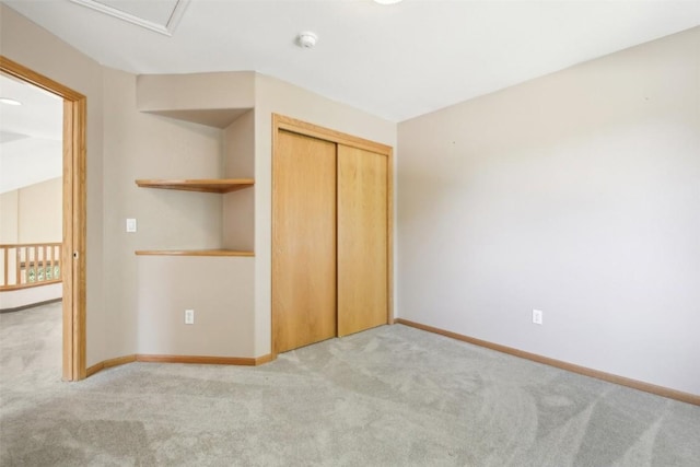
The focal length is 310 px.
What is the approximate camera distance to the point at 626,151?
2.17 m

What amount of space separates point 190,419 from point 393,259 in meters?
2.47

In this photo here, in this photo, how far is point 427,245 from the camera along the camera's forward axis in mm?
3385

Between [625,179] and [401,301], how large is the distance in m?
2.31

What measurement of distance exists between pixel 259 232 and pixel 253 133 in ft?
2.64

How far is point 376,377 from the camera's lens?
228 cm

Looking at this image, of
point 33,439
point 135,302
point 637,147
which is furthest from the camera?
point 135,302

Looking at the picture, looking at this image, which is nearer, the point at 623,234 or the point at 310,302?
the point at 623,234

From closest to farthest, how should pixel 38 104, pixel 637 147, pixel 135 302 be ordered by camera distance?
pixel 637 147, pixel 135 302, pixel 38 104

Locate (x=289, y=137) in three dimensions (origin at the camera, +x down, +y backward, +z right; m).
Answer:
(-0.87, -2.79, -0.55)

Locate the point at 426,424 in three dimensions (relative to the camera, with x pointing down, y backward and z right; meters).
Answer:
(1.06, -1.72, 0.42)

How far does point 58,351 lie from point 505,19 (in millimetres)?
4329

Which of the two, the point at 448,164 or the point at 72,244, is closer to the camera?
the point at 72,244

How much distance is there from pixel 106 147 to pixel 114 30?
0.87 metres

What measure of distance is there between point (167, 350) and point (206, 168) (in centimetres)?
161

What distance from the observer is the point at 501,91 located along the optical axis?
2.80 meters

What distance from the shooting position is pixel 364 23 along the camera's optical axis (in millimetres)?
1909

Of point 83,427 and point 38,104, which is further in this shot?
point 38,104

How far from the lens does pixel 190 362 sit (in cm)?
251

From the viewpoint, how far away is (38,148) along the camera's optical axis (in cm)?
459

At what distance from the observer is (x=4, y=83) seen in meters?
2.64

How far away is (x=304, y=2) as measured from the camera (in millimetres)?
1729

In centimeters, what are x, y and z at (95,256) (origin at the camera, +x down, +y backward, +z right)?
(17, -236, -193)
